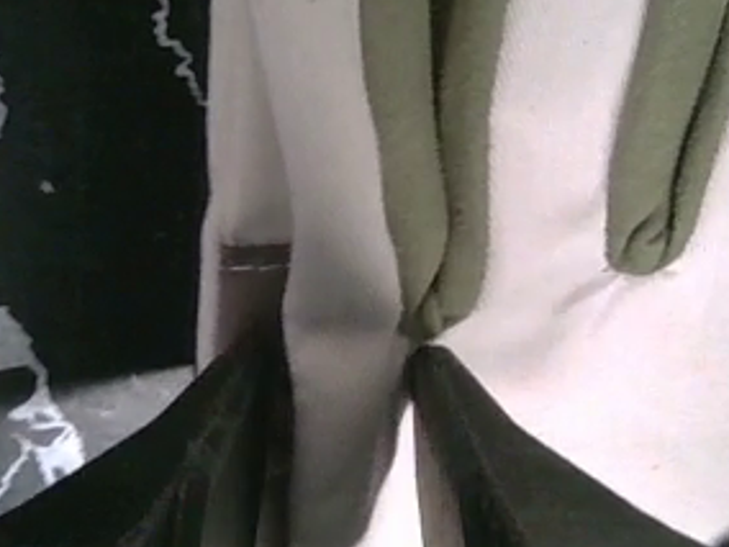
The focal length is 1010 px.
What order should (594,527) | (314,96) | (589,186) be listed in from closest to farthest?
(594,527) → (314,96) → (589,186)

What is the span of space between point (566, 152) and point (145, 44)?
0.058 meters

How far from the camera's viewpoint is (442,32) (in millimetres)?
127

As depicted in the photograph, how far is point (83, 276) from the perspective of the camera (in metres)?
0.144

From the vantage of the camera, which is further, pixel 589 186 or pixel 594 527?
pixel 589 186

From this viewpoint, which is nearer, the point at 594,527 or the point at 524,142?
the point at 594,527

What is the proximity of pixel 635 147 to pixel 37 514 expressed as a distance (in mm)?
91

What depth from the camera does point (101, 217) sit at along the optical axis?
0.463 ft

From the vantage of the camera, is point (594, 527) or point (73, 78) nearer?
point (594, 527)

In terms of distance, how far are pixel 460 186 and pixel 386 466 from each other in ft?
0.133

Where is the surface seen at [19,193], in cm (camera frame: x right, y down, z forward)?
(-4.7, -1.1, 13.6)

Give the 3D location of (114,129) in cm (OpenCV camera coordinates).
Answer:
(-3.4, -2.0, 13.7)

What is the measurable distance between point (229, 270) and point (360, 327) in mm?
19

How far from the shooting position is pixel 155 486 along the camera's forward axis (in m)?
0.090

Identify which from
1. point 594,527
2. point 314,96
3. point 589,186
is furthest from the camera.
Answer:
point 589,186

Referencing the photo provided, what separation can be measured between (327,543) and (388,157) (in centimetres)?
5.5

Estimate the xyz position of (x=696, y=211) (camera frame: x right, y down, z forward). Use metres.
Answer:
(0.048, -0.009, 0.145)

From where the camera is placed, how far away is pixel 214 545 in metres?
0.092

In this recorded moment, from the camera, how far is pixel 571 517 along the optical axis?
0.277 ft

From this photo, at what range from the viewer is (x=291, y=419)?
0.134 meters

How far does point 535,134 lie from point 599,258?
0.076 ft

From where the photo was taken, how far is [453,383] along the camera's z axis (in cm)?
12.4

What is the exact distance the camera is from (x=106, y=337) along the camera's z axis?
14.9 centimetres
